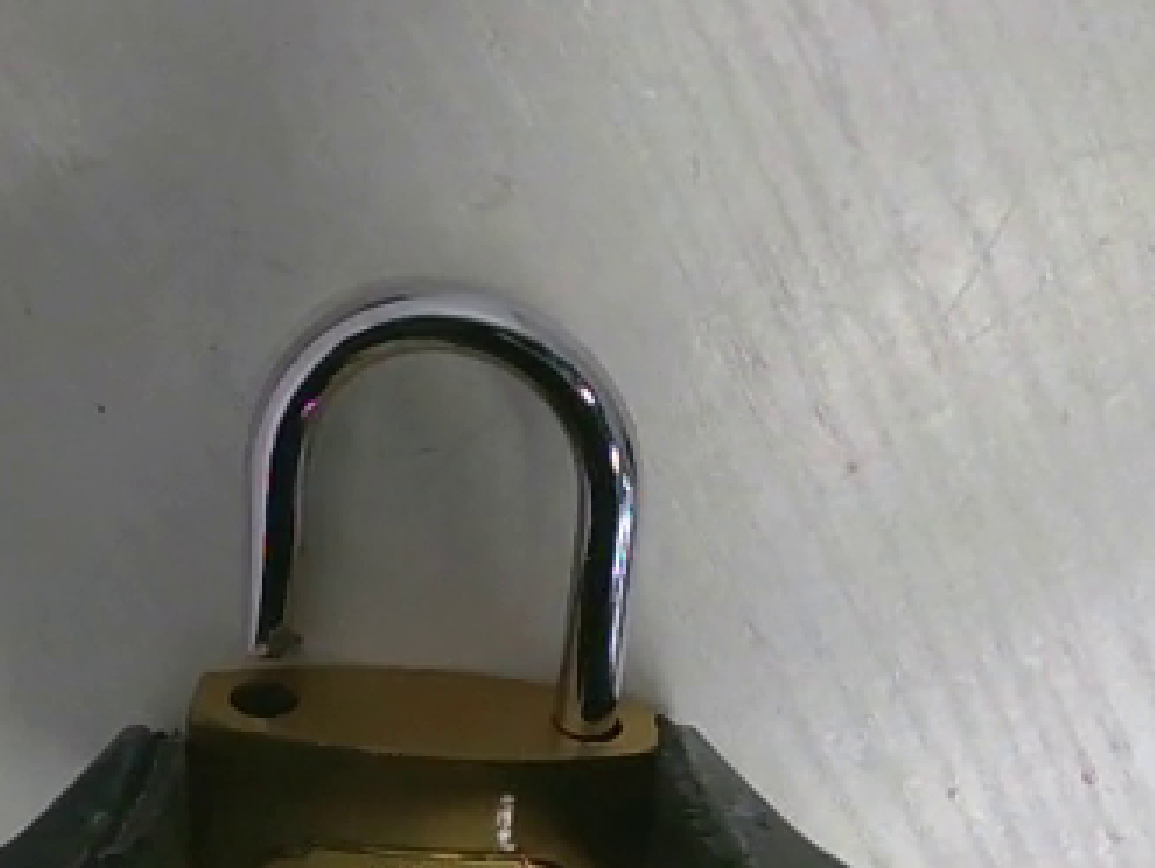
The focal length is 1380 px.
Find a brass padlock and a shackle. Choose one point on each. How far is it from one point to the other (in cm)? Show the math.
Brass padlock: at (418, 834), depth ≈ 13.4 cm
Shackle: at (379, 327), depth ≈ 12.9 cm
Offset across the image ≈ 4.9 cm
Depth offset = 13.4 - 12.9 = 0.5 cm
Straight-line distance = √(offset across the image² + depth offset²) = √(4.9² + 0.5²) = 4.9 cm
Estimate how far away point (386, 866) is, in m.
0.136
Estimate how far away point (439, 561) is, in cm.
14.2
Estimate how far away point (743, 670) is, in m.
0.148
